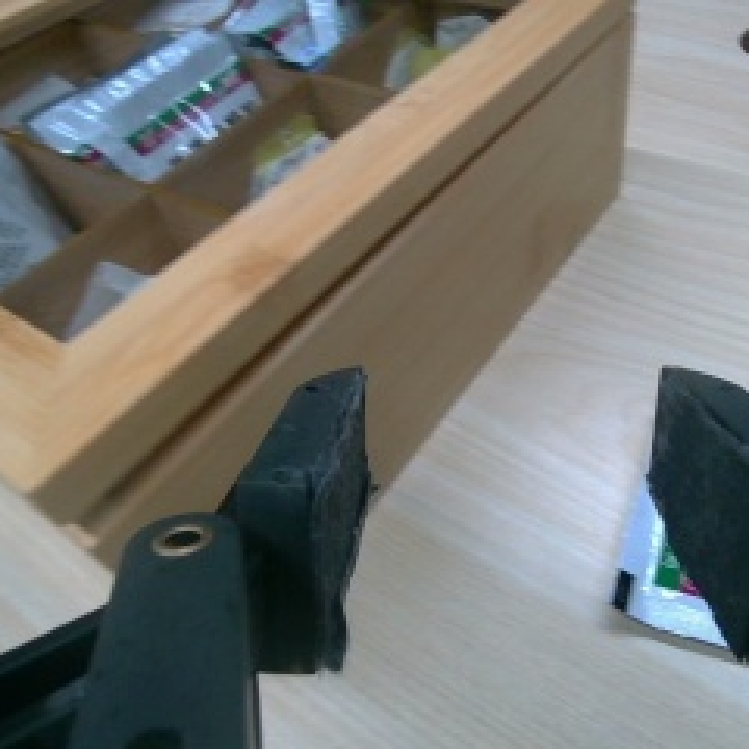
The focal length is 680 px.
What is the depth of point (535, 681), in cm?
16.5
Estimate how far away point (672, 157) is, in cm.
29.8
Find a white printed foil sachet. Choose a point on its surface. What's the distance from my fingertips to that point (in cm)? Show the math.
Where the fingertips would meet: pixel (504, 413), depth ≈ 11.2 cm
White printed foil sachet: pixel (132, 123), depth ≈ 20.6 cm
Ahead = object depth - fingertip depth = 20.6 - 11.2 = 9.4 cm
Right of the fingertips ≈ -10.6 cm
Down from the fingertips ≈ -8.3 cm
Total distance = √(ahead² + right² + down²) = √(9.4² + (-10.6)² + (-8.3)²) = 16.4 cm
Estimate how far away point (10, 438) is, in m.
0.111
